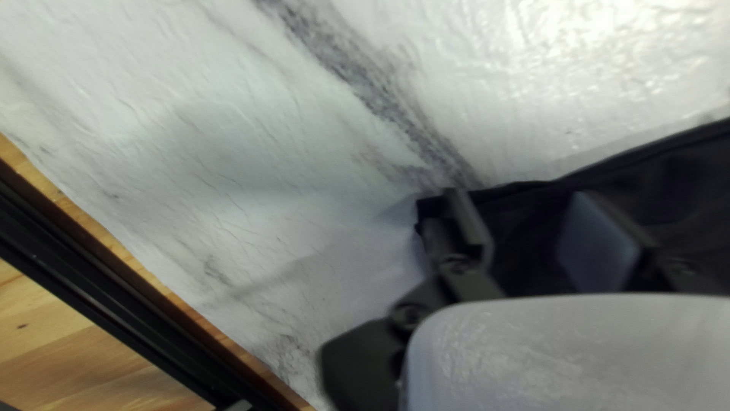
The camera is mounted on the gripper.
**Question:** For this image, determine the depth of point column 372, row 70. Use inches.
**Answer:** 5.2 in.

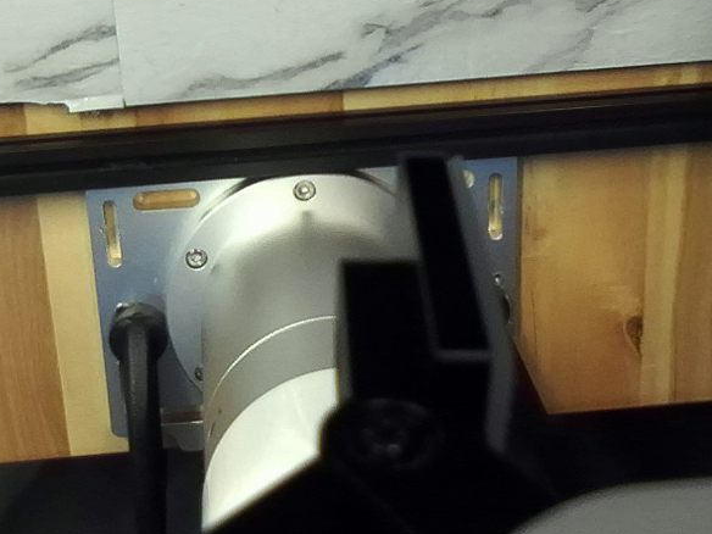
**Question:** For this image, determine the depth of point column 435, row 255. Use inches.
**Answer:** 4.9 in.

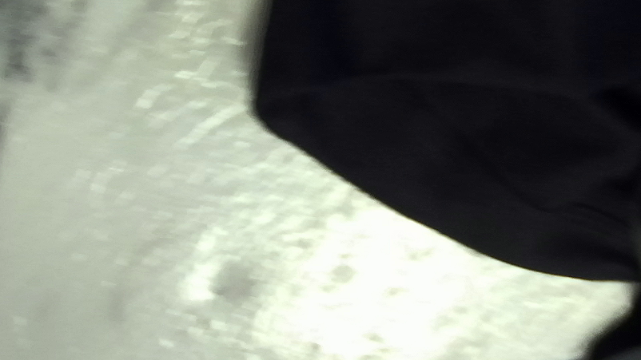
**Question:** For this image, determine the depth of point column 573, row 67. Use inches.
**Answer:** 8.6 in.

